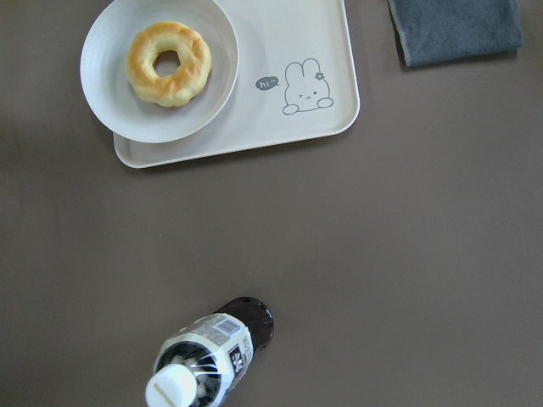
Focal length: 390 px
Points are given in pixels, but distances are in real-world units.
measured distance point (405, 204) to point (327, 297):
13.7 cm
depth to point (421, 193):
43.5 cm
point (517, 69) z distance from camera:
42.5 cm
